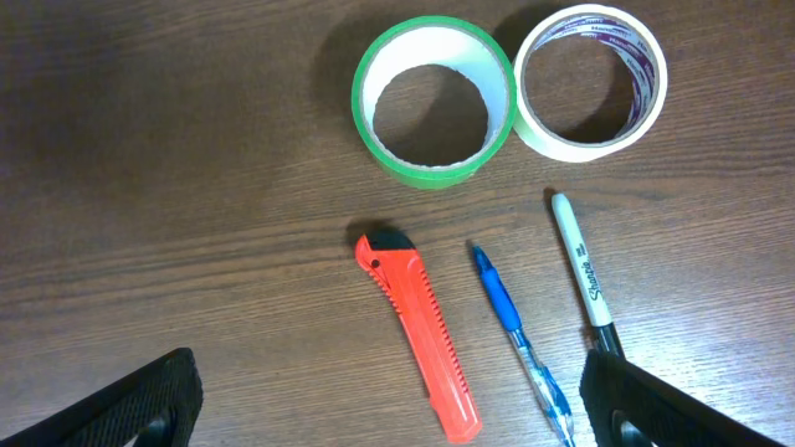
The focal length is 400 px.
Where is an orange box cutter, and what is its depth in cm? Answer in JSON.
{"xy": [388, 255], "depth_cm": 25.1}
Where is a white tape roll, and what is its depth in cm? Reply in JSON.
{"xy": [598, 22], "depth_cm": 24.7}
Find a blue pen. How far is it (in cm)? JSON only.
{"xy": [550, 397], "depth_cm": 25.3}
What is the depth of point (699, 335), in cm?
25.6
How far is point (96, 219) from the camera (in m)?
0.279
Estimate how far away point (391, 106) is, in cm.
26.9
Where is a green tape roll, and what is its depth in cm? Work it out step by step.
Position in the image: (435, 39)
Edge pixels: (375, 155), (492, 39)
Apparent size = √((492 − 375)² + (155 − 39)²) = 165 px
Real size ≈ 8.9 cm
Distance = focal length × real size / apparent size = 400 × 8.9 / 165 = 21.6 cm
